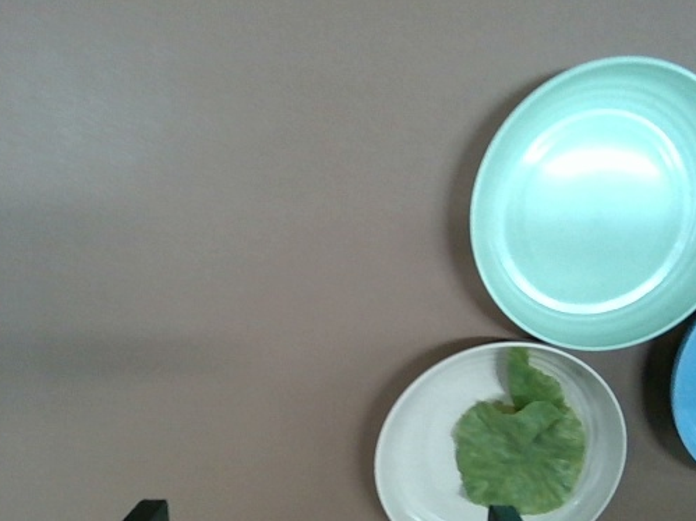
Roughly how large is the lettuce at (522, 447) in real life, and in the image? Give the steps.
True size ≈ 11.6 cm
Edges: (479, 504), (563, 394)
Size in the image = sqrt((563 - 479)^2 + (504 - 394)^2) = 138 px
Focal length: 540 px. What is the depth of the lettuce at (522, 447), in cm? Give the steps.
Depth = focal length * true size / size in the image = 540 * 11.6 / 138 = 45.4 cm
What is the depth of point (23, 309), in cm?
38.7
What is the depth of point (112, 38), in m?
0.343
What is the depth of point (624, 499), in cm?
46.6
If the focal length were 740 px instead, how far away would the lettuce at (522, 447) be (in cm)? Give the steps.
Depth = focal length * true size / size in the image = 740 * 11.6 / 138 = 62.2 cm
